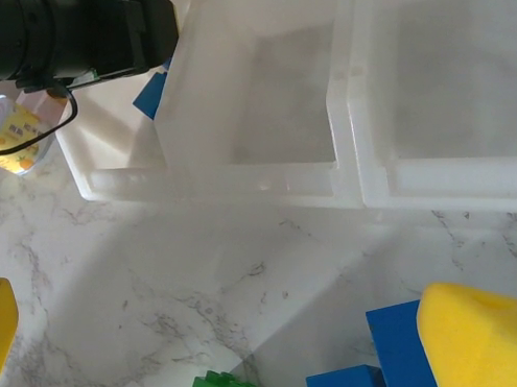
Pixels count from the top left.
the tin can located at (4, 124) distance from lens	45 centimetres
the tin can located at (4, 124) lateral side	left
